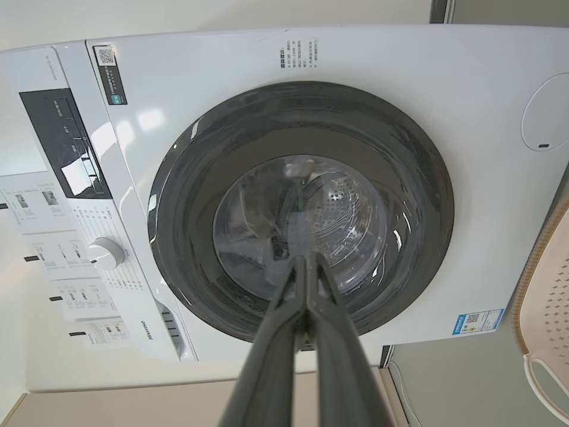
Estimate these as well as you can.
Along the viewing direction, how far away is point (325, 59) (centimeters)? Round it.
The camera is 40 centimeters from point (325, 59).
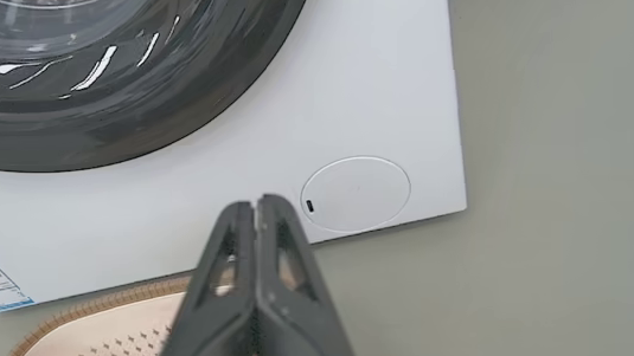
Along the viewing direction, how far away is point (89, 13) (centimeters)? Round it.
The camera is 48 centimeters from point (89, 13).
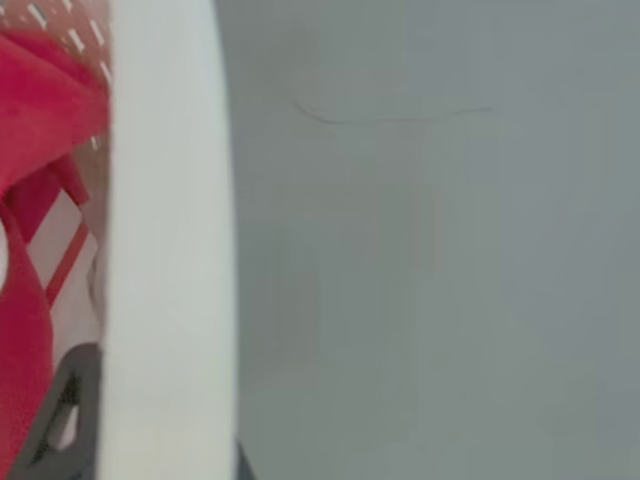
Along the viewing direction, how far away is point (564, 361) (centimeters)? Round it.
The camera is 23 centimeters from point (564, 361).
